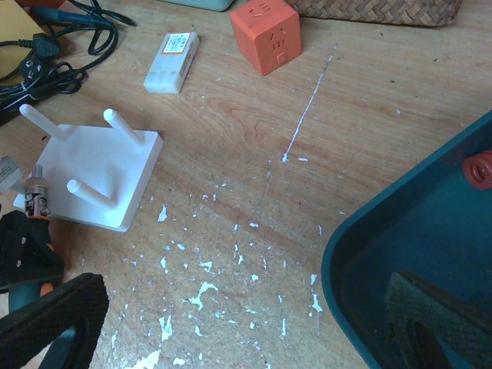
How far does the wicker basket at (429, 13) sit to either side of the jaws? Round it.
right: 8in
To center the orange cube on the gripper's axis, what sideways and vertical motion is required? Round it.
right: 1in; up: 3in
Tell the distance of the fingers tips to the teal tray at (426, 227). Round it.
around 9in
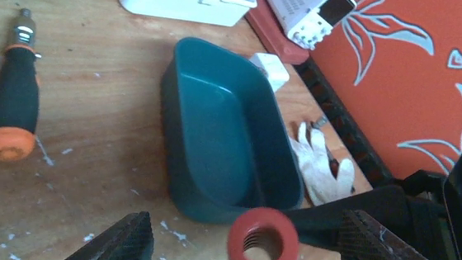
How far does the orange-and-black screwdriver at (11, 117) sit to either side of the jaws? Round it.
left: 7in
